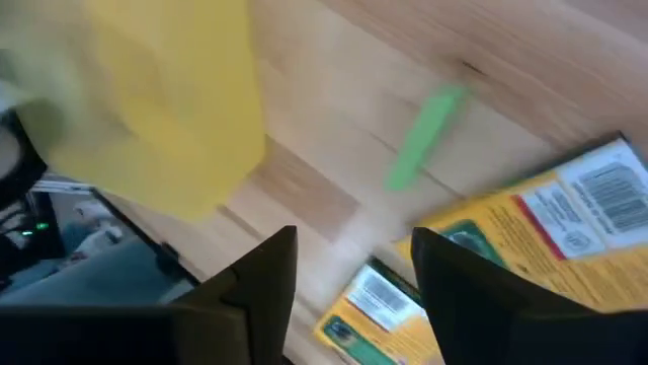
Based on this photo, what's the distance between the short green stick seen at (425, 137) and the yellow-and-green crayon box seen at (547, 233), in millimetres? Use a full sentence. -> Measured in 3D, the distance from the short green stick seen at (425, 137) to the yellow-and-green crayon box seen at (547, 233) is 70 mm.
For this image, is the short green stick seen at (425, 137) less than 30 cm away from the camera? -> yes
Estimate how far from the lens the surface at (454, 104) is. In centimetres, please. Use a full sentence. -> The surface at (454, 104) is at a depth of 15.3 cm.
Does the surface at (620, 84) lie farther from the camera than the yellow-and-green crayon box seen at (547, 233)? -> no
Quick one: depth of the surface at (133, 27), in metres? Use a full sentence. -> The z-distance from the camera to the surface at (133, 27) is 0.242 m.
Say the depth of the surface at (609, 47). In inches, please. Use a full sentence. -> From the lens, the surface at (609, 47) is about 4.6 in away.
